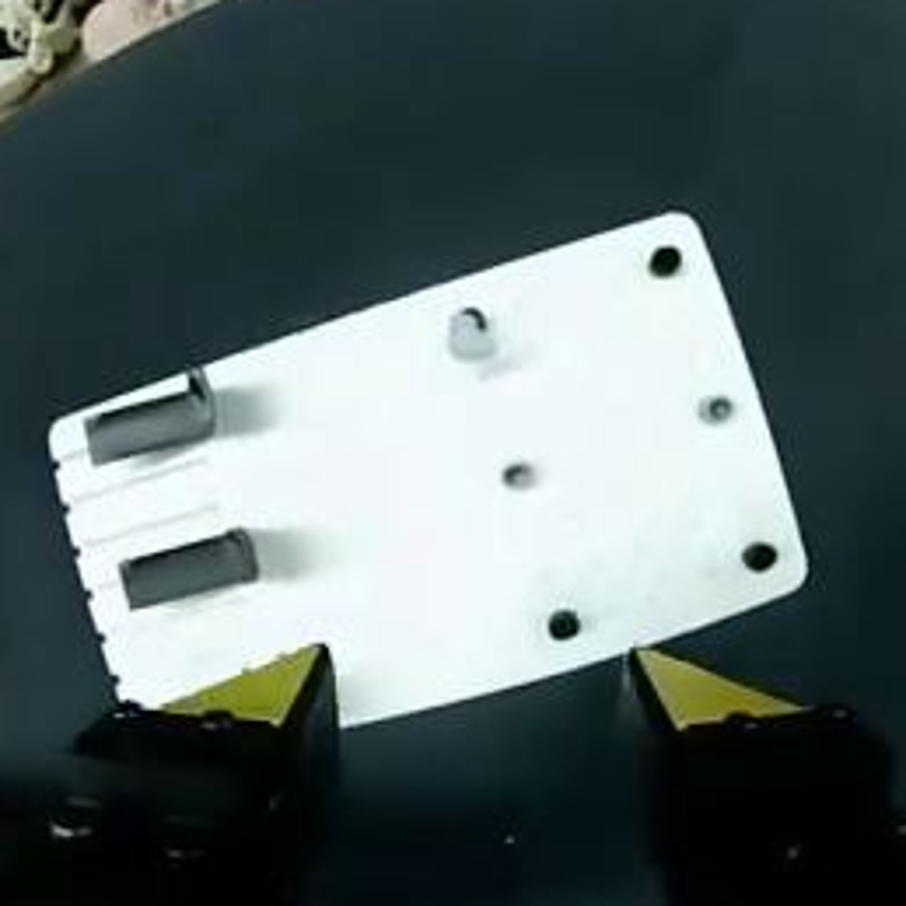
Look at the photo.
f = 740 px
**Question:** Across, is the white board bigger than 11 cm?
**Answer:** yes

